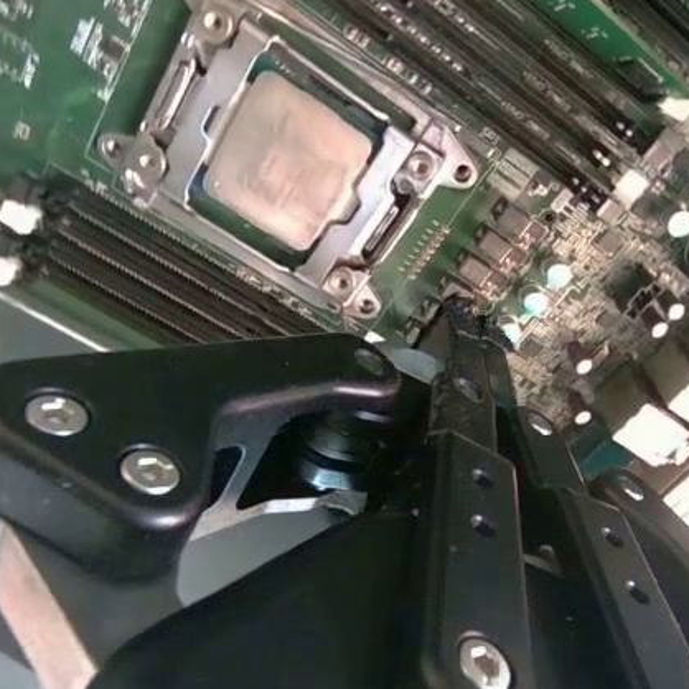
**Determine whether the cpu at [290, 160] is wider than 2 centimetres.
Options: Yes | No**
Yes

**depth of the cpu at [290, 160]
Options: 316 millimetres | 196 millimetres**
196 millimetres

